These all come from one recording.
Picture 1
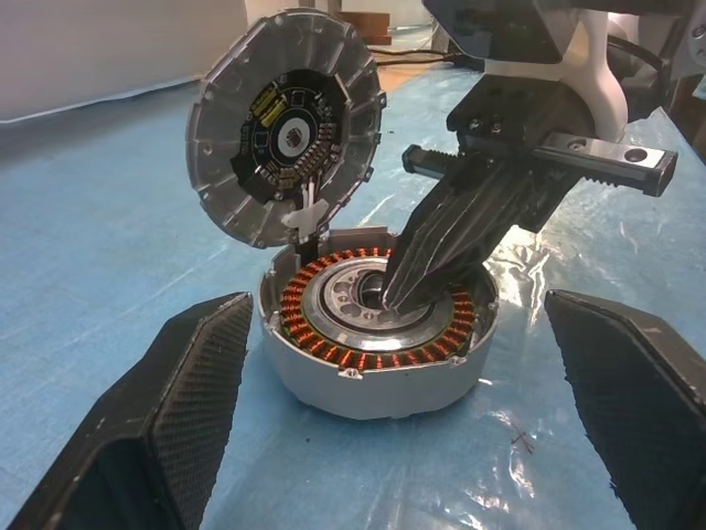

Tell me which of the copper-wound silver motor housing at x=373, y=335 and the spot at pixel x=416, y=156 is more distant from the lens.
spot at pixel x=416, y=156

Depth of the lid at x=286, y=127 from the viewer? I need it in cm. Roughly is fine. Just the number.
15

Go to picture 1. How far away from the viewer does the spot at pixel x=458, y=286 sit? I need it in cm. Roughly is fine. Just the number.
18

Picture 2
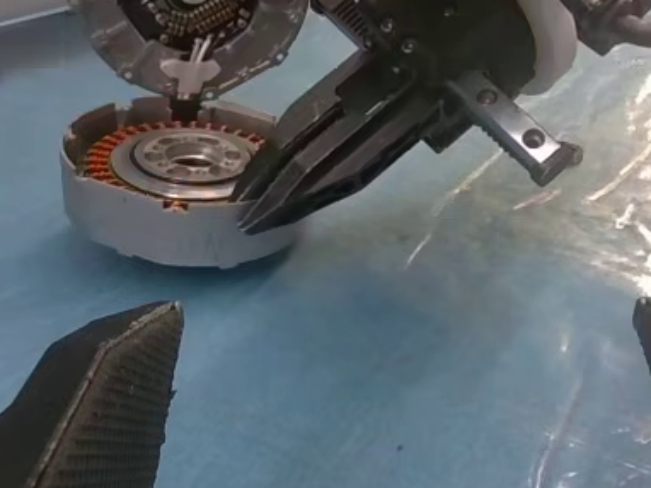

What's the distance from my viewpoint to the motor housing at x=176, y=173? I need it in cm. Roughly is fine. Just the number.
23

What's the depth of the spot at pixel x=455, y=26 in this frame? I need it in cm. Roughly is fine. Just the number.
20

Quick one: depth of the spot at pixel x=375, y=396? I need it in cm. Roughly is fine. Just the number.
20

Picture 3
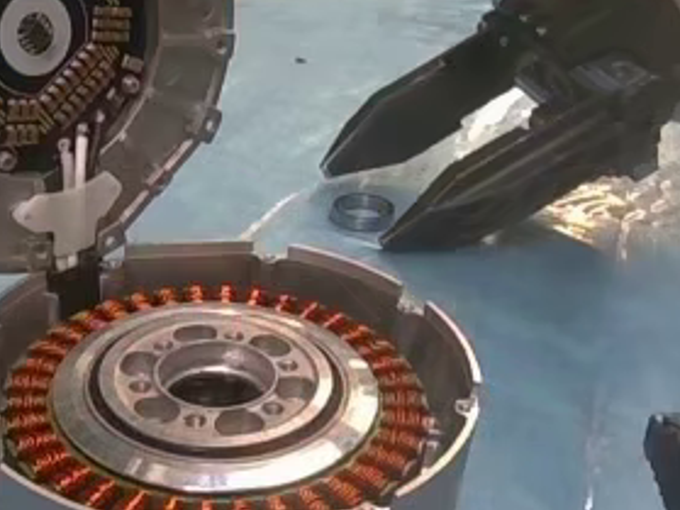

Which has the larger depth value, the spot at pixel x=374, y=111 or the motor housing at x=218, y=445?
spot at pixel x=374, y=111

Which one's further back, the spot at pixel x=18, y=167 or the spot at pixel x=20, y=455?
spot at pixel x=18, y=167

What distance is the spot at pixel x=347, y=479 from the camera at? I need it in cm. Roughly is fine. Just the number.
16

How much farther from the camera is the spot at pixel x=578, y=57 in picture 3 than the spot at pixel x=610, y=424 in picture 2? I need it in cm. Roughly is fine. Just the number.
11

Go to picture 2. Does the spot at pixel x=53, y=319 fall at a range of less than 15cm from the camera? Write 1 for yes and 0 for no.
0

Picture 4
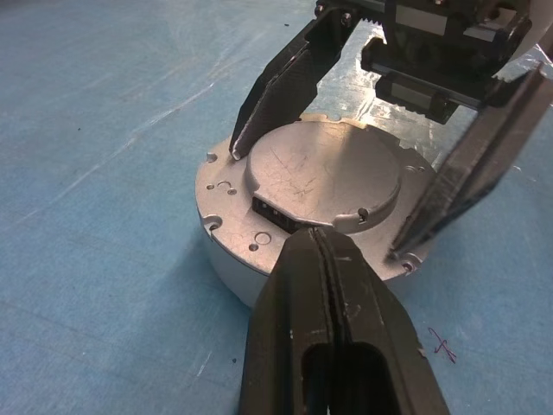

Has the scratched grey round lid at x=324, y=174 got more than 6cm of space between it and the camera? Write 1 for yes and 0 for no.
1

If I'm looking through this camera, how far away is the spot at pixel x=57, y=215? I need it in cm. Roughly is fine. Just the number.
16

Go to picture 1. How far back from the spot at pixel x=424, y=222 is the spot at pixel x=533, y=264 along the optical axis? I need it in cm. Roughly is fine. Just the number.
10

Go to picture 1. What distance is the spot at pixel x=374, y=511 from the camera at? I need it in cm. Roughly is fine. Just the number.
14

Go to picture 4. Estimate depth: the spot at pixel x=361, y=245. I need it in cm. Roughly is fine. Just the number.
10

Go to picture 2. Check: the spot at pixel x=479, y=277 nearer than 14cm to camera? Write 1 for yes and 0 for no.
0

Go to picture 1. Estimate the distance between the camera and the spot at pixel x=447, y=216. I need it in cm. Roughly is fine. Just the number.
16

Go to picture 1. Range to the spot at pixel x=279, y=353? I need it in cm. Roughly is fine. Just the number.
15

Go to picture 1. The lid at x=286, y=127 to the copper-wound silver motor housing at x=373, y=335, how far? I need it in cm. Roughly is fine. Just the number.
8

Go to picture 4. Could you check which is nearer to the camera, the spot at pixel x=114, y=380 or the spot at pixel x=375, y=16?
spot at pixel x=114, y=380

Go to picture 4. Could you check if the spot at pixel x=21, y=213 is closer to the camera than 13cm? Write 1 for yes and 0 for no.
0

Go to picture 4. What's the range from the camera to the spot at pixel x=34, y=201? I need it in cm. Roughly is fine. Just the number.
17

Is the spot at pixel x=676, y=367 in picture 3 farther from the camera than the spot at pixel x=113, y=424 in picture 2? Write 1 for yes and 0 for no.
1

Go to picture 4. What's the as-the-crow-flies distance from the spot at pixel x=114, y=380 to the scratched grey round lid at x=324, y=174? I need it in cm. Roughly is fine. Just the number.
10

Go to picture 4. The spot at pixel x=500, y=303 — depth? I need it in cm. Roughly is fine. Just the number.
15

